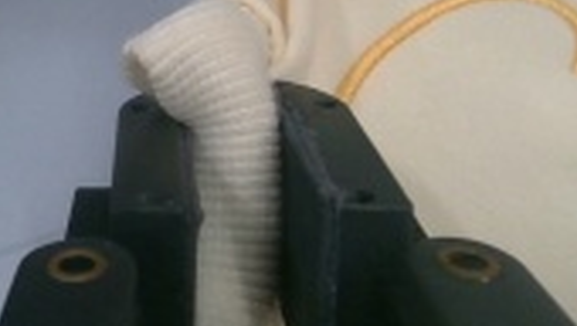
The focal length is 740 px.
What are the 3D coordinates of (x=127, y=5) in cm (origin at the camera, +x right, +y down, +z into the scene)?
(-4.2, -4.1, 18.6)

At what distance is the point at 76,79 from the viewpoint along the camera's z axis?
6.87 inches

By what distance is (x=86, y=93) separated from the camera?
173 millimetres

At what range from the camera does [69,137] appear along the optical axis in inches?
6.59

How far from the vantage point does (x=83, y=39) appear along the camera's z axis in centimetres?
18.0

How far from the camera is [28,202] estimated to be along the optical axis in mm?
159

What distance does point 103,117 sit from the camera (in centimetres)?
17.0

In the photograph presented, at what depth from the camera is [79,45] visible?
17.9 centimetres

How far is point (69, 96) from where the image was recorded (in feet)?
0.56

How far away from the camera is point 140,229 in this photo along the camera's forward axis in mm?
73
